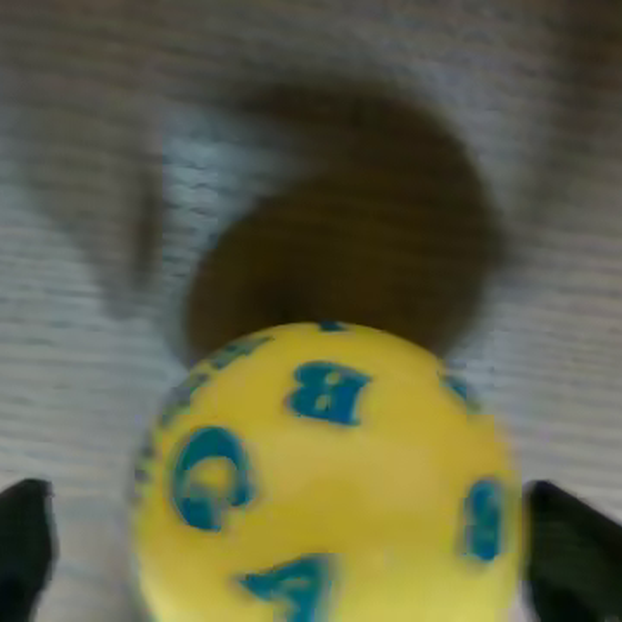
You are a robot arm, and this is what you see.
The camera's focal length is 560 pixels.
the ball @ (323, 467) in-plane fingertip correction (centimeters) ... right: 0.7, up: 2.3
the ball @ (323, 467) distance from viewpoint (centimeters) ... 7.2
